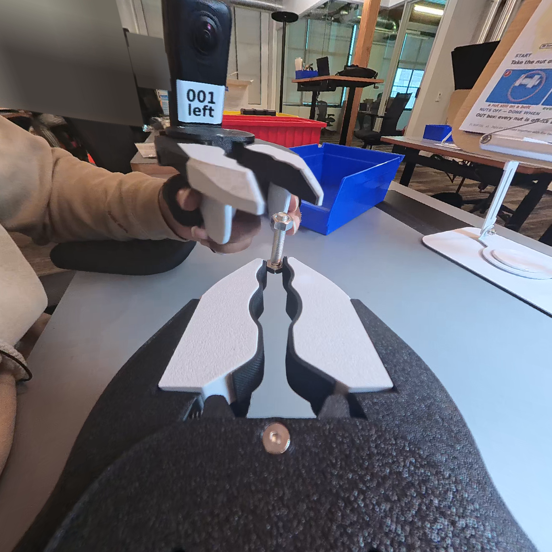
Prompt: What's the range from the camera to pixel (x=332, y=168)?
[A] 1.346m
[B] 0.140m
[C] 0.633m
[D] 0.297m
Response: C

Prompt: So how far away from us is pixel (x=537, y=211) in this picture?
[A] 1.498m
[B] 0.826m
[C] 0.455m
[D] 2.717m
Response: D

Prompt: I want to know how far pixel (x=90, y=376) is from the camera.
[A] 0.196m
[B] 0.412m
[C] 0.093m
[D] 0.044m
Response: A

Prompt: Is pixel (x=361, y=74) further back in the scene than pixel (x=424, y=140)?
[A] No
[B] Yes
Response: B

Prompt: Find the depth of pixel (x=456, y=300).
[A] 0.525m
[B] 0.290m
Response: B

